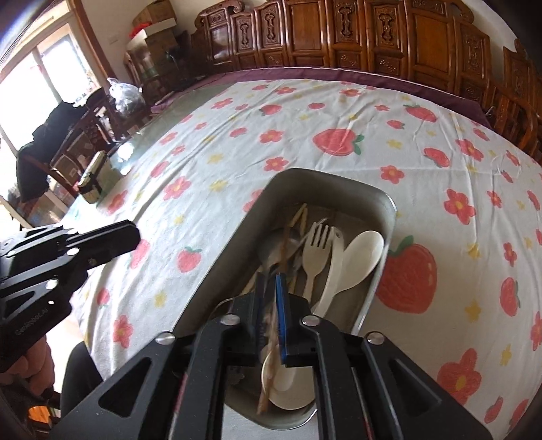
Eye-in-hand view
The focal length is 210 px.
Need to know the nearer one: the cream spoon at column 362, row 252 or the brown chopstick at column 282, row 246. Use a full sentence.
In the comparison between the cream spoon at column 362, row 252 and the brown chopstick at column 282, row 246, the closer to the camera is the cream spoon.
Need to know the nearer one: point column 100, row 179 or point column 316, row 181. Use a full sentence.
In the comparison between point column 100, row 179 and point column 316, row 181, the closer to the camera is point column 316, row 181.
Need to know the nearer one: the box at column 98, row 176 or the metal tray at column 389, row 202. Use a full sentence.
In the comparison between the box at column 98, row 176 and the metal tray at column 389, row 202, the closer to the camera is the metal tray.
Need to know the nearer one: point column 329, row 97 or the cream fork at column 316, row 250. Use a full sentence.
In the comparison between point column 329, row 97 and the cream fork at column 316, row 250, the closer to the camera is the cream fork at column 316, row 250.
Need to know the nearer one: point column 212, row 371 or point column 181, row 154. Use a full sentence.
In the comparison between point column 212, row 371 and point column 181, row 154, the closer to the camera is point column 212, row 371.
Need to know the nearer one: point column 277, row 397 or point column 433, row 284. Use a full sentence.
In the comparison between point column 277, row 397 and point column 433, row 284, the closer to the camera is point column 277, row 397.
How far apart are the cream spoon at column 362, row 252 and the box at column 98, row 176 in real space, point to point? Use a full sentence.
The real-world distance between the cream spoon at column 362, row 252 and the box at column 98, row 176 is approximately 62.3 cm.
